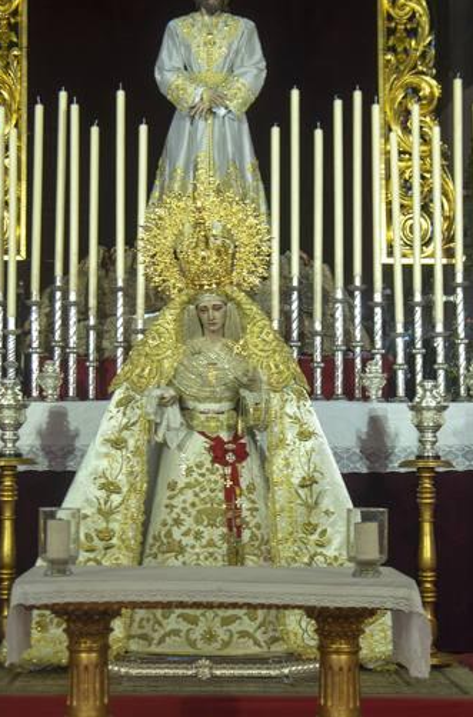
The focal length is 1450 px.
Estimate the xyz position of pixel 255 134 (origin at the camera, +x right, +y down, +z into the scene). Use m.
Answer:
(0.13, -1.60, 10.41)

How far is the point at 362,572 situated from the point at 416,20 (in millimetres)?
6365

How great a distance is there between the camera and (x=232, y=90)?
893 centimetres

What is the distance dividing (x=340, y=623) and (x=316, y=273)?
10.8 ft

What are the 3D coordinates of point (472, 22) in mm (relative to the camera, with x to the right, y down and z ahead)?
(2377, -3394, 14726)

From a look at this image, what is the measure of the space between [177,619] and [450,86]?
10.2 metres

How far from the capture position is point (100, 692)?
430cm

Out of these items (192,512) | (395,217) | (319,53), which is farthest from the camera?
(319,53)

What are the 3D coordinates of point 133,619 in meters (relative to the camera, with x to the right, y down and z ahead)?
(-0.45, 1.15, 6.36)

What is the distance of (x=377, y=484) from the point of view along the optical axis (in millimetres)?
7215

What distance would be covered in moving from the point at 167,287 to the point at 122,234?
3.14ft

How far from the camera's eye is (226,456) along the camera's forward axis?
6491 millimetres

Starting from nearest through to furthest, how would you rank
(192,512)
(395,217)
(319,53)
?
(192,512), (395,217), (319,53)

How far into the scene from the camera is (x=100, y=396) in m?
8.03

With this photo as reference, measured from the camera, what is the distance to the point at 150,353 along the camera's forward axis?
21.3 feet

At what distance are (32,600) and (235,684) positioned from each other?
1.83 m

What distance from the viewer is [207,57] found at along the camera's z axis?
915cm

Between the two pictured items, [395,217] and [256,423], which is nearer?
[256,423]

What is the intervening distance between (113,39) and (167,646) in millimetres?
5495

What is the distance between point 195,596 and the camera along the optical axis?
423 cm

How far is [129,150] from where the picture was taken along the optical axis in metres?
10.5

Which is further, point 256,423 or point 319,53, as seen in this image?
point 319,53
